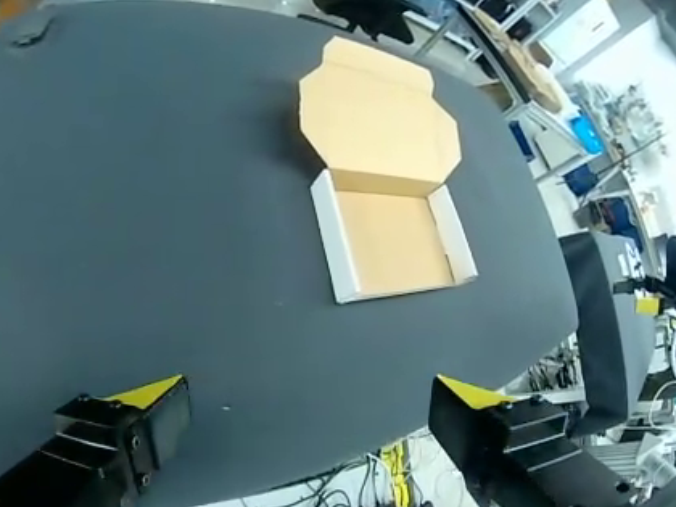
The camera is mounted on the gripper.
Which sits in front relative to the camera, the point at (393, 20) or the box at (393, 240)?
The box at (393, 240)
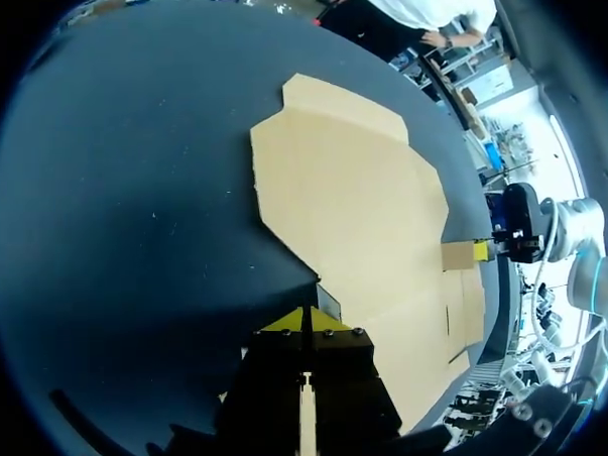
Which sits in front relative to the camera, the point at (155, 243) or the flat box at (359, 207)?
The point at (155, 243)
